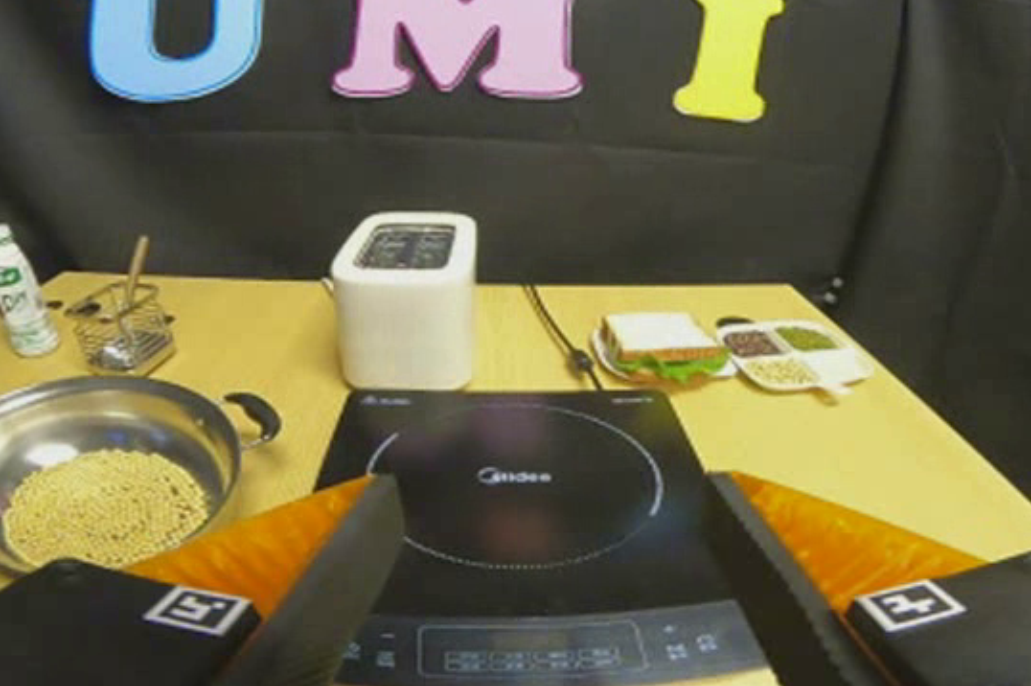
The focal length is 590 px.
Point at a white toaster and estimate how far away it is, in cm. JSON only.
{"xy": [405, 299], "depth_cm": 48.3}
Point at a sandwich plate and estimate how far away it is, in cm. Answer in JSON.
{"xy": [664, 343], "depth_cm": 57.9}
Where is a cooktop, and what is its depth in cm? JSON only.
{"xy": [520, 491], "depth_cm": 37.7}
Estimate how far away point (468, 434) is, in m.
0.44
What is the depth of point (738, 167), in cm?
96.0
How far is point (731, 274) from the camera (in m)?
1.06
